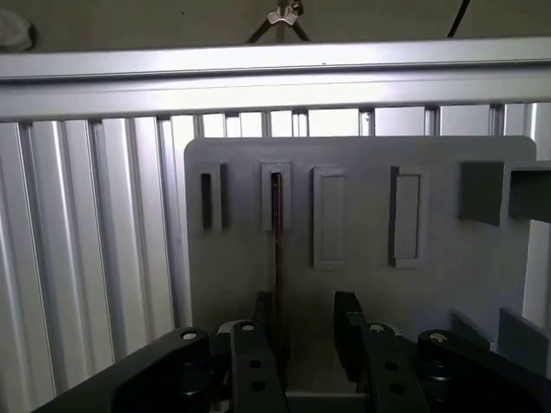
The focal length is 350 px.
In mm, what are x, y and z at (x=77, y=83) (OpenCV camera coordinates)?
(-115, -71, 200)

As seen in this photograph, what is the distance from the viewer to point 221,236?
20.2 centimetres

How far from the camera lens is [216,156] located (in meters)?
0.194

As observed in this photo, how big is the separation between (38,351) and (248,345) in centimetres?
19.4

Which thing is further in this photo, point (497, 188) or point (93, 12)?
point (93, 12)

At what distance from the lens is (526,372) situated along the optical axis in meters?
0.086

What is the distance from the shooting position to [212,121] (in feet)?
0.665

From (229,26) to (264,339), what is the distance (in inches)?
39.23

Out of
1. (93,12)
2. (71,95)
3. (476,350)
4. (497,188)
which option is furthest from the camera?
(93,12)

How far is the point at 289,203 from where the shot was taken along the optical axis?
0.189 meters

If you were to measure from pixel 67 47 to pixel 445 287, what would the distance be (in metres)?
1.115

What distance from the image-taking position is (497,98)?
20.4cm

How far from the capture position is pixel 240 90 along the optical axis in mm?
201

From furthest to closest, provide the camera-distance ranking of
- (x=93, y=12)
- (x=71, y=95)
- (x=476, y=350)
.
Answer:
(x=93, y=12), (x=71, y=95), (x=476, y=350)

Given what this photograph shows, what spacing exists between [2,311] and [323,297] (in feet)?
0.657

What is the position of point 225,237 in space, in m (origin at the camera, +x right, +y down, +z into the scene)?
(-0.030, 0.018, 0.202)

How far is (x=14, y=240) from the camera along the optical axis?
20.8 cm

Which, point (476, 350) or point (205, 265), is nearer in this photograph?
point (476, 350)

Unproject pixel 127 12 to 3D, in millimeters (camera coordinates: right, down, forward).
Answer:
(-402, -526, 932)

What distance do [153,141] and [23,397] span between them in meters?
0.187

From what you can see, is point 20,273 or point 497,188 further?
point 20,273

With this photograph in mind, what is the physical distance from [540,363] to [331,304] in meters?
0.116

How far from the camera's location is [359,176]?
19.8cm
